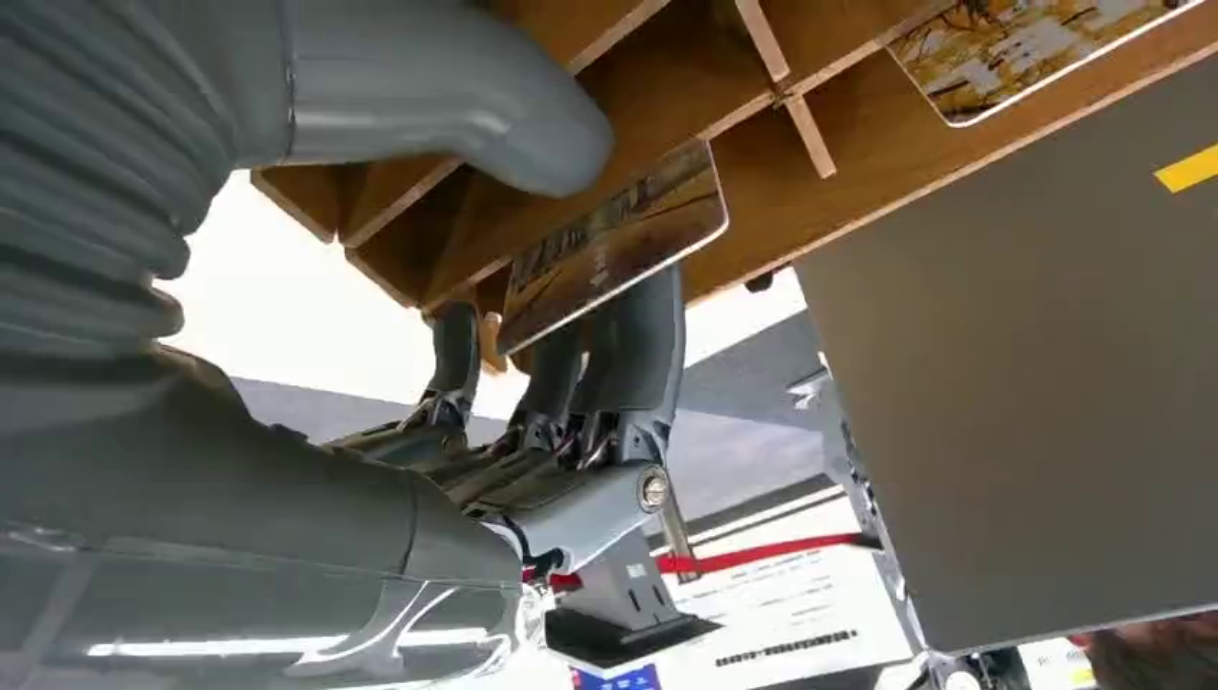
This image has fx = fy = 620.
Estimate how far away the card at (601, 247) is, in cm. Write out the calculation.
Actual span ≈ 5.4 cm
Opposite edges: (504, 303), (719, 180)
Span in pixels = sqrt((719 - 504)^2 + (303 - 180)^2) = 248 px
Distance from the camera = focal length * actual span / span in pixels = 620 * 5.4 / 248 = 13.5 cm
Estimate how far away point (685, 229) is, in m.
0.113
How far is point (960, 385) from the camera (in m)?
0.250
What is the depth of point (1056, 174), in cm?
26.1
